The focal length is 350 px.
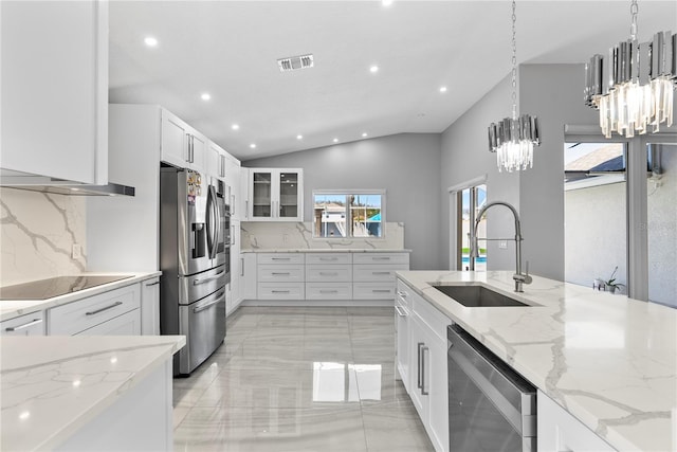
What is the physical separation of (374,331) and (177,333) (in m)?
2.24

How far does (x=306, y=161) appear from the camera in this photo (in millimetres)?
6180

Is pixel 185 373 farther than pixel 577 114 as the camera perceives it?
No

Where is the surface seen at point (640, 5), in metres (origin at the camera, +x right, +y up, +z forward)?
(2.27, 1.65, 2.64)

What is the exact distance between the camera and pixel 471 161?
4.75 m

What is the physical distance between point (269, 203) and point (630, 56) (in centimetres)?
496

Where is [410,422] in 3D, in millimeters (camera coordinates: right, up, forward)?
(459, -1246, 2225)

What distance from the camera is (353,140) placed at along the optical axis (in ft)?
20.1

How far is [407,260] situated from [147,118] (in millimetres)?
4040

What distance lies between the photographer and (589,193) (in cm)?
383

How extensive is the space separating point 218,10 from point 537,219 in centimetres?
335

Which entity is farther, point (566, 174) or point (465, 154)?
point (465, 154)

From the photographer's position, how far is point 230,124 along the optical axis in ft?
14.4

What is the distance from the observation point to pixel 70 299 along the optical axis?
186cm

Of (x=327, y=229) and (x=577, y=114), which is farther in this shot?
(x=327, y=229)

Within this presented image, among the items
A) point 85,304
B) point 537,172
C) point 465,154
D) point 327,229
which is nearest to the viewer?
point 85,304

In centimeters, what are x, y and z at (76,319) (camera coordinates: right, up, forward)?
(-143, -51, 192)

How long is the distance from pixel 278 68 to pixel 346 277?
3.36 meters

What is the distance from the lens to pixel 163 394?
1.00 metres

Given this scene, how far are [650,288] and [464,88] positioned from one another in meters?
2.92

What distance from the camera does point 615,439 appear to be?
60 centimetres

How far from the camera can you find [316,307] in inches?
216

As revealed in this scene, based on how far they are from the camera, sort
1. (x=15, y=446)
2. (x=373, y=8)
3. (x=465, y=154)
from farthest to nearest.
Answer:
(x=465, y=154), (x=373, y=8), (x=15, y=446)
